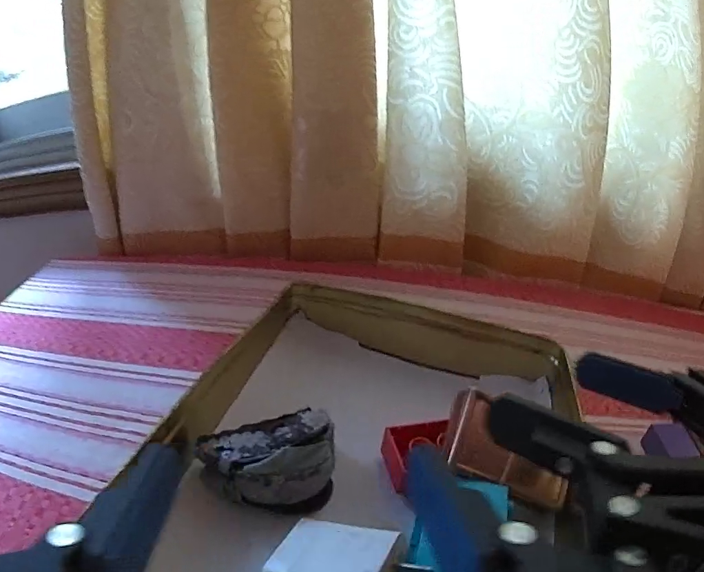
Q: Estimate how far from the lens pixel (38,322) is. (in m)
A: 0.306
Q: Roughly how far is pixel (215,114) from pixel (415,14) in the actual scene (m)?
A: 0.204
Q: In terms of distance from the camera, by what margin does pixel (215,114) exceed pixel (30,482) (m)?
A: 0.192
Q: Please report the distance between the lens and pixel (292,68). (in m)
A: 0.342
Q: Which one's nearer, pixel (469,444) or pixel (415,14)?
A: pixel (469,444)
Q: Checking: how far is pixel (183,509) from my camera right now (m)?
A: 0.168
